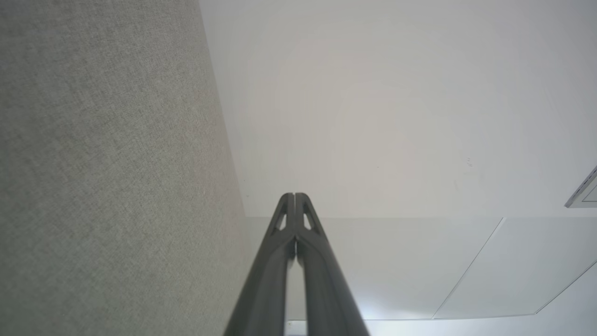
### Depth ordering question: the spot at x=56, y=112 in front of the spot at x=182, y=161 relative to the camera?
yes

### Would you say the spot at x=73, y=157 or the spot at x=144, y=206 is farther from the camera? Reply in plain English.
The spot at x=144, y=206 is deeper.

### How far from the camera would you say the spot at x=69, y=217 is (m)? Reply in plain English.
Roughly 0.12 metres.

